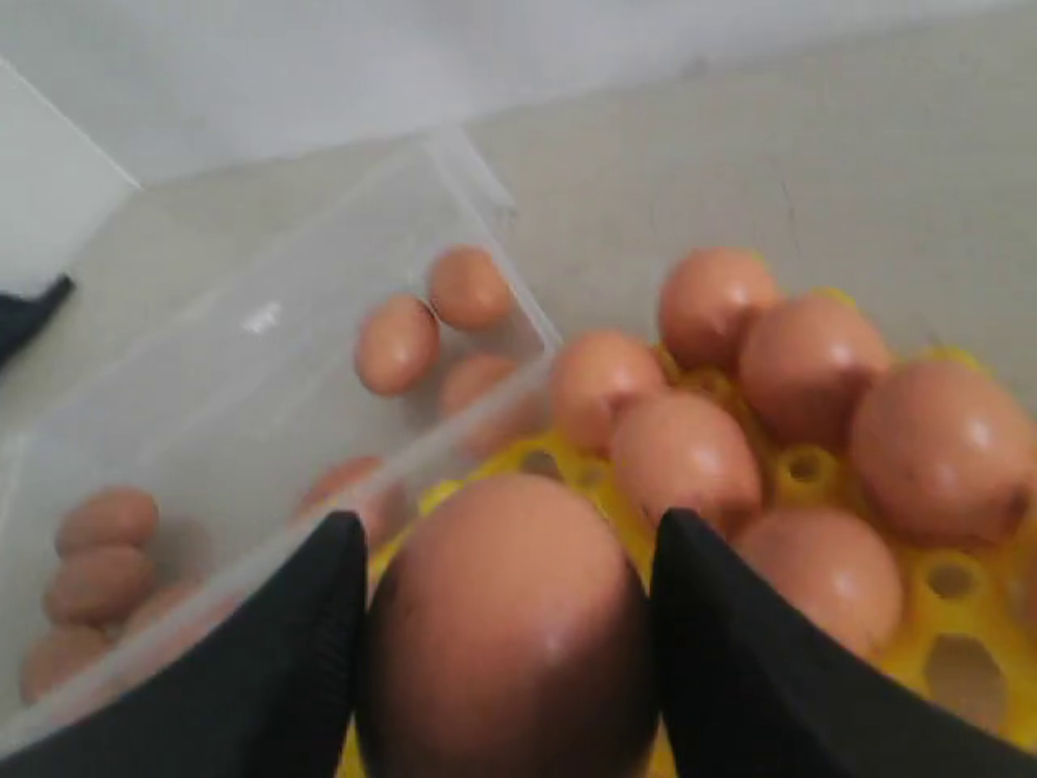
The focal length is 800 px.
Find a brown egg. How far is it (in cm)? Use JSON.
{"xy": [509, 641], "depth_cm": 9.5}
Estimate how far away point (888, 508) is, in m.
0.203
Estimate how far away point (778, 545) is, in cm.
19.5
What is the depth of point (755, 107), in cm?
44.6
